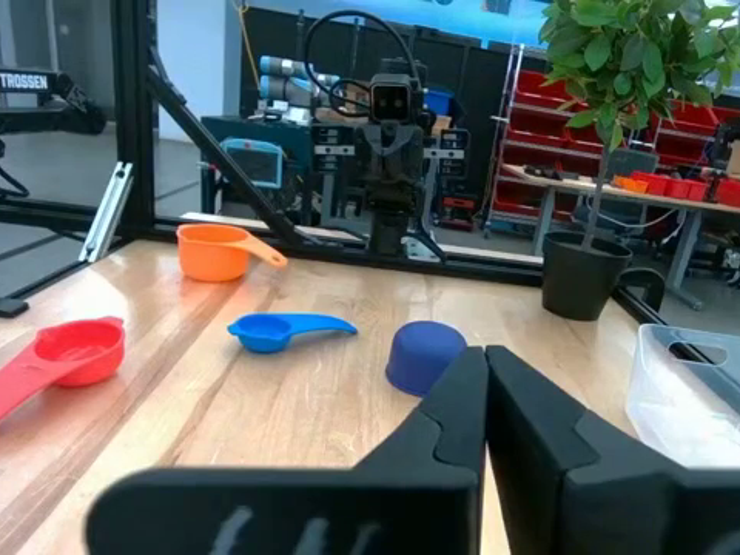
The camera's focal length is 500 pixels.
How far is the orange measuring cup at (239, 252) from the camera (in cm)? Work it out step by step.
Real size ≈ 11.2 cm
Endpoints: (179, 252), (279, 252)
Size in the image = 279 - 179 = 100 px
Depth = focal length × real size / size in the image = 500 × 11.2 / 100 = 56.0 cm
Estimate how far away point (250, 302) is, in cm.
55.0
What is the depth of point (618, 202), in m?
3.50
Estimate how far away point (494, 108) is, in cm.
394.7
